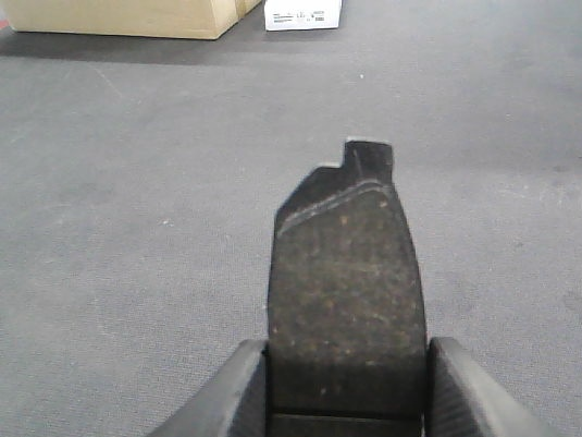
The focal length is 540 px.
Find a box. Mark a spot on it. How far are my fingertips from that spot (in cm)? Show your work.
Where the fingertips would meet: pixel (348, 379), depth ≈ 12.0 cm
Box: pixel (172, 19), depth ≈ 99.5 cm
Ahead = object depth − fingertip depth = 99.5 − 12.0 = 87.5 cm
Right of the fingertips ≈ -32.1 cm
Down from the fingertips ≈ -44.3 cm
Total distance = √(ahead² + right² + down²) = √(87.5² + (-32.1)² + (-44.3)²) = 103.2 cm
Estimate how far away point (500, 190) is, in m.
0.60
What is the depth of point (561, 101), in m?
0.75
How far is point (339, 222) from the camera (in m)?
0.11
